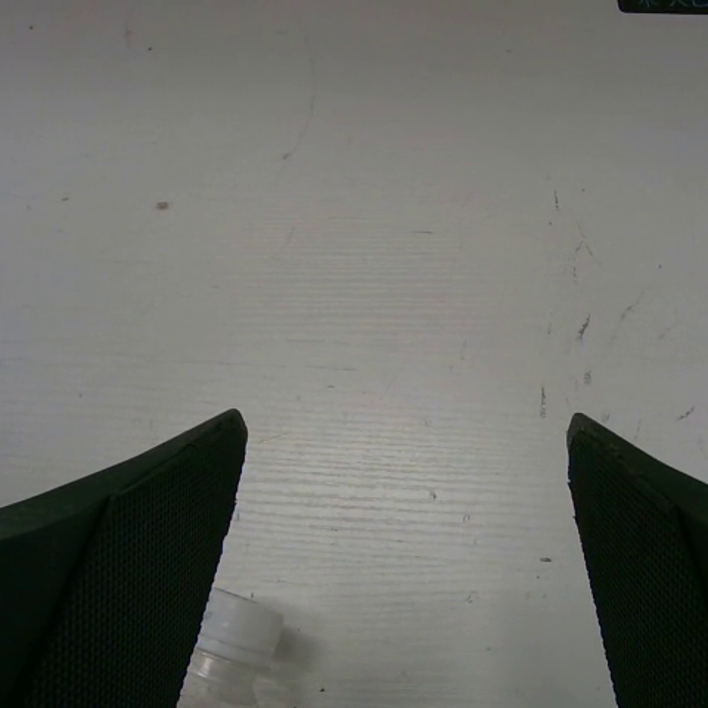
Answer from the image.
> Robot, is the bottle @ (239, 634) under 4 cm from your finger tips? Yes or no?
no
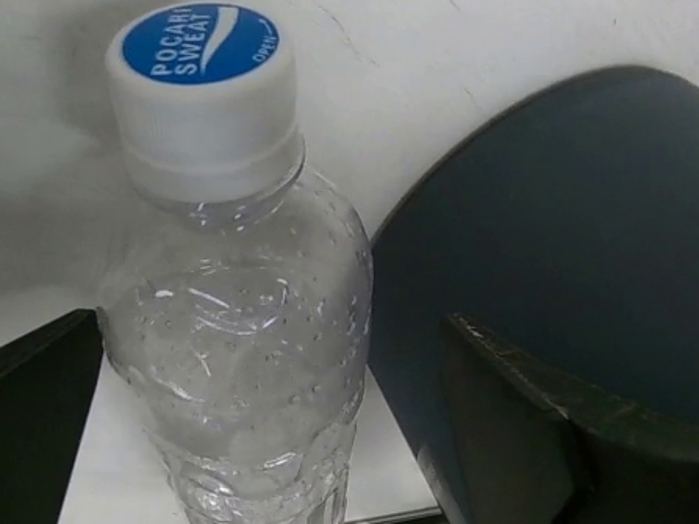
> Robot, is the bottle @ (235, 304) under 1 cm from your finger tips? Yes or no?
no
